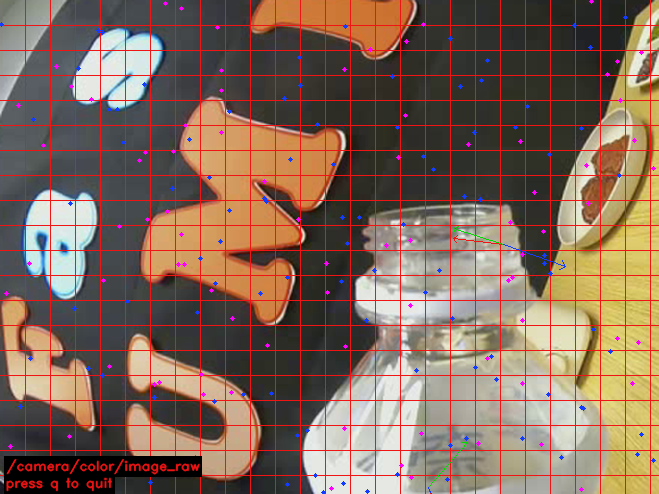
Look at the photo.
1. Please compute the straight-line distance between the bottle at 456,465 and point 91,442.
Approximately 98.2 centimeters.
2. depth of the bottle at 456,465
About 6.9 centimeters from the camera.
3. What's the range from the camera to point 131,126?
Roughly 79.1 centimeters from the viewpoint.
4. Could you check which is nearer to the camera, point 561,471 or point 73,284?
Point 561,471 is closest.
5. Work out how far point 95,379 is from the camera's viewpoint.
Its depth is about 80.9 centimeters.
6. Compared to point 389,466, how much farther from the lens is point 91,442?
Close to 74.4 centimeters.
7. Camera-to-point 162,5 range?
Approximately 79.5 centimeters.
